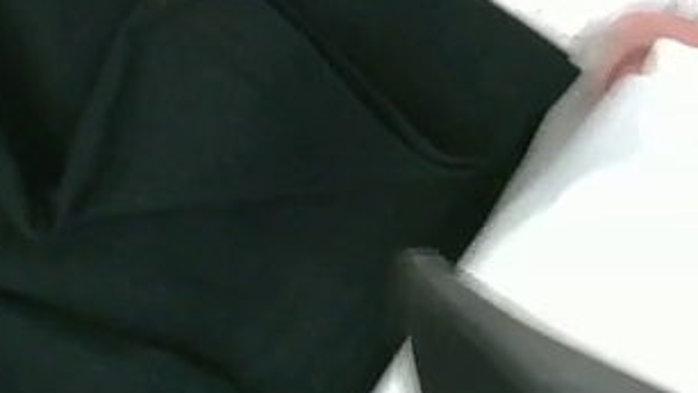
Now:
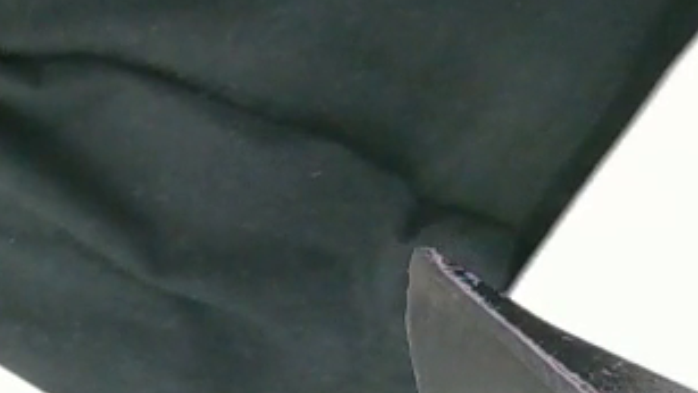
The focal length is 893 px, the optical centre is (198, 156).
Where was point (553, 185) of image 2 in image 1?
[354, 381]
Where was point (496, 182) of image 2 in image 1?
[307, 381]
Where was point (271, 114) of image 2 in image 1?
[113, 329]
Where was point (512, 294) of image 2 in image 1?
out of view
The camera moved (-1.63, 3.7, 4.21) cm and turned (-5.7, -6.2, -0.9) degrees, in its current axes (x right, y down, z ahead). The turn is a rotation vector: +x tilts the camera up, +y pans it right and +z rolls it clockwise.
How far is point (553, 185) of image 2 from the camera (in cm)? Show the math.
In image 1: (354, 381)
Lens distortion: small
Without the rotation = (354, 381) rotated by (5.7, 6.2, 0.9) degrees = (449, 296)
Disparity in y = 296 - 185 = 111 px
Pixels from centre = 296 - 156 = 140 px
Depth = (focal length * move down - pixels from centre * move ahead) / disparity = (893 * 3.7 - 140 * 4.21) / 111 = (3304.1 - 589.4) / 111 = 2714.7 / 111 = 24.5 cm
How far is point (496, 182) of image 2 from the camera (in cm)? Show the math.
In image 1: (307, 381)
Lens distortion: small
Without the rotation = (307, 381) rotated by (5.7, 6.2, 0.9) degrees = (401, 294)
Disparity in y = 294 - 182 = 112 px
Pixels from centre = 294 - 156 = 138 px
Depth = (focal length * move down - pixels from centre * move ahead) / disparity = (893 * 3.7 - 138 * 4.21) / 112 = (3304.1 - 580.98) / 112 = 2723.12 / 112 = 24.3 cm
